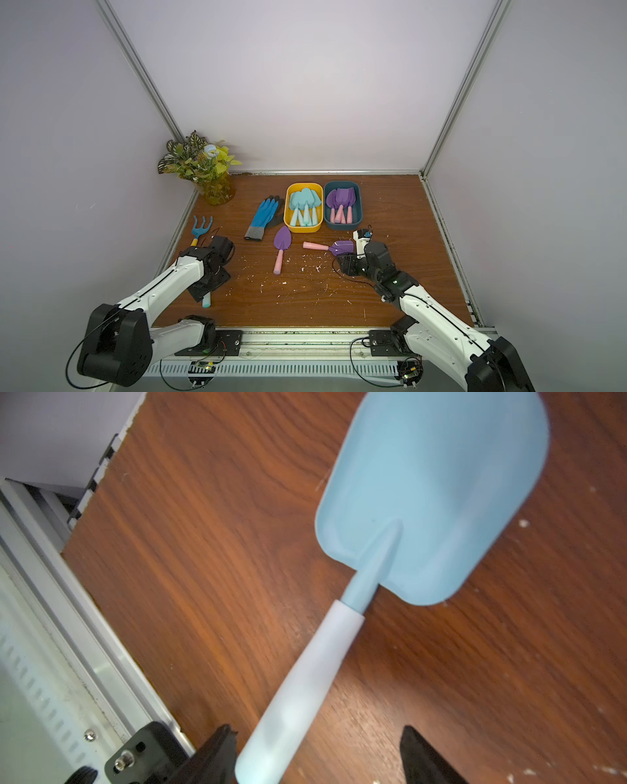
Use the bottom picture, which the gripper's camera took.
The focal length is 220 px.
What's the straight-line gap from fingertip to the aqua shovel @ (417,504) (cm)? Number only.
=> 10.8
